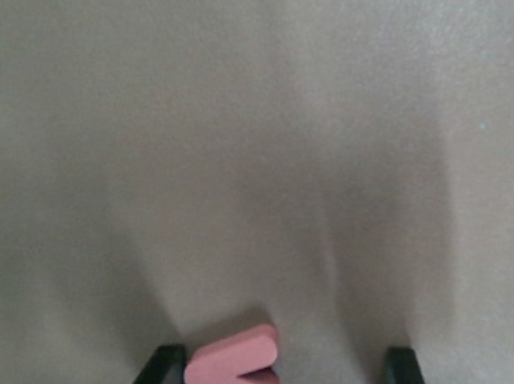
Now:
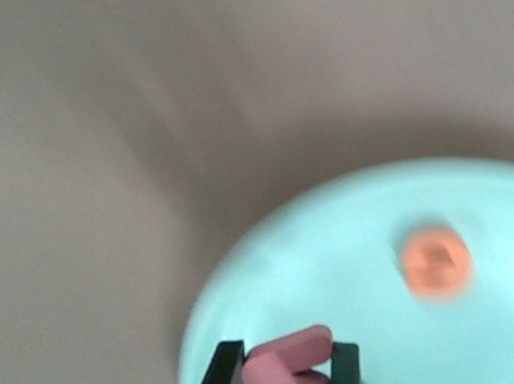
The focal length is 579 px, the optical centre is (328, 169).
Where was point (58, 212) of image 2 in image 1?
out of view
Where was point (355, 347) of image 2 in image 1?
on the gripper
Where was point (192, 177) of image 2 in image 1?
out of view
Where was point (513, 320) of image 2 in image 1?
out of view
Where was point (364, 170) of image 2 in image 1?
out of view
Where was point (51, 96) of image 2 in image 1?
out of view
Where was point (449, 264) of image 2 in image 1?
out of view
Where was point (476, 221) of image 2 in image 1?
out of view
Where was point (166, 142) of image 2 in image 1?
out of view
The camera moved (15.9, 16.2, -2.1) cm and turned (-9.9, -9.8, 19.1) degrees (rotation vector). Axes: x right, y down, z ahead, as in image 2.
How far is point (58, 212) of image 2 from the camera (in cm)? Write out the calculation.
In image 1: out of view, so can't triangulate
Estimated depth ≈ 22.7 cm
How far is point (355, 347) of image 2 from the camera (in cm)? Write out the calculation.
In image 1: it moves with the camera, so can't triangulate
Estimated depth ≈ 15.3 cm
